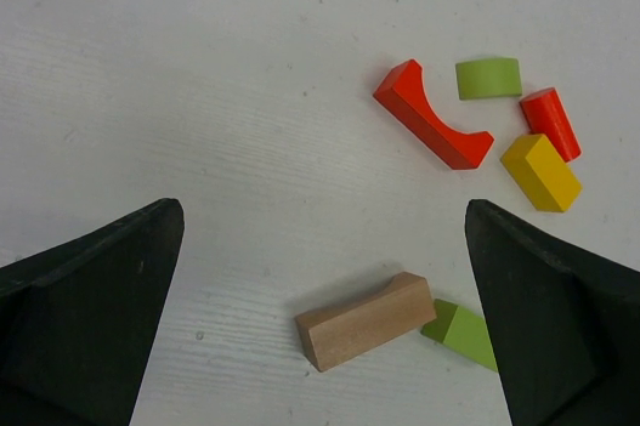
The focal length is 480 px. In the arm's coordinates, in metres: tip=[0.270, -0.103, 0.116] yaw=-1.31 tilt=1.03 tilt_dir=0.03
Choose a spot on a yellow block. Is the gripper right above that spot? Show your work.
Yellow block: at (533, 162)
Where the gripper would land: (248, 229)
Offset right in the picture: about 0.180 m
Offset up in the picture: about 0.044 m
Picture right, in the arm's axes = (cos(yaw), sin(yaw)) = (cos(-1.31), sin(-1.31)) = (0.258, -0.966)
Picture up, in the arm's axes = (-sin(yaw), cos(yaw)) = (0.966, 0.258)
Move = offset right * picture right + offset up * picture up = 0.180 * (0.258, -0.966) + 0.044 * (0.966, 0.258) = (0.089, -0.163) m
Goal = tip + move = (0.270, -0.103) + (0.089, -0.163) = (0.359, -0.266) m
Length of the move = sqrt(0.089^2 + (-0.163)^2) = 0.186 m
Lined up (within 0.02 m)? 0.186 >= 0.02, so no
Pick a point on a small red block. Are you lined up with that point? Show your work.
Small red block: at (547, 119)
Where the gripper would land: (248, 229)
Offset right in the picture: about 0.197 m
Offset up in the picture: about 0.075 m
Picture right, in the arm's axes = (cos(yaw), sin(yaw)) = (cos(-1.31), sin(-1.31)) = (0.258, -0.966)
Picture up, in the arm's axes = (-sin(yaw), cos(yaw)) = (0.966, 0.258)
Move = offset right * picture right + offset up * picture up = 0.197 * (0.258, -0.966) + 0.075 * (0.966, 0.258) = (0.123, -0.171) m
Goal = tip + move = (0.270, -0.103) + (0.123, -0.171) = (0.393, -0.274) m
Length of the move = sqrt(0.123^2 + (-0.171)^2) = 0.211 m
Lined up (within 0.02 m)? 0.211 >= 0.02, so no
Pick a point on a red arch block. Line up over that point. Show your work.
Red arch block: at (401, 95)
Where the gripper would land: (248, 229)
Offset right in the picture: about 0.081 m
Offset up in the picture: about 0.077 m
Picture right, in the arm's axes = (cos(yaw), sin(yaw)) = (cos(-1.31), sin(-1.31)) = (0.258, -0.966)
Picture up, in the arm's axes = (-sin(yaw), cos(yaw)) = (0.966, 0.258)
Move = offset right * picture right + offset up * picture up = 0.081 * (0.258, -0.966) + 0.077 * (0.966, 0.258) = (0.095, -0.058) m
Goal = tip + move = (0.270, -0.103) + (0.095, -0.058) = (0.365, -0.161) m
Length of the move = sqrt(0.095^2 + (-0.058)^2) = 0.111 m
Already lined up (within 0.02 m)? 0.111 >= 0.02, so no
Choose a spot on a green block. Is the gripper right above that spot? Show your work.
Green block: at (492, 77)
Where the gripper would land: (248, 229)
Offset right in the picture: about 0.154 m
Offset up in the picture: about 0.101 m
Picture right, in the arm's axes = (cos(yaw), sin(yaw)) = (cos(-1.31), sin(-1.31)) = (0.258, -0.966)
Picture up, in the arm's axes = (-sin(yaw), cos(yaw)) = (0.966, 0.258)
Move = offset right * picture right + offset up * picture up = 0.154 * (0.258, -0.966) + 0.101 * (0.966, 0.258) = (0.137, -0.123) m
Goal = tip + move = (0.270, -0.103) + (0.137, -0.123) = (0.407, -0.226) m
Length of the move = sqrt(0.137^2 + (-0.123)^2) = 0.184 m
Lined up (within 0.02 m)? 0.184 >= 0.02, so no
